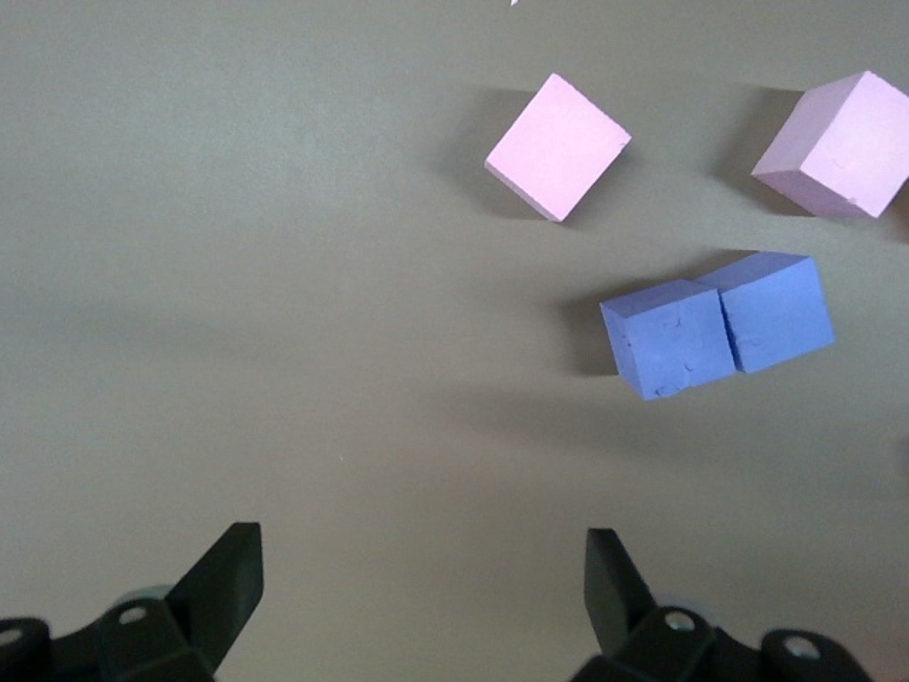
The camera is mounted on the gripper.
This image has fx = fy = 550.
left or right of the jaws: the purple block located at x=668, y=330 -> right
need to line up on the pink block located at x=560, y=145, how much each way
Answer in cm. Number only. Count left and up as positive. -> (-7.0, 16.7)
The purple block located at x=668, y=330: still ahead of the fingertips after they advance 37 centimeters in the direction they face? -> no
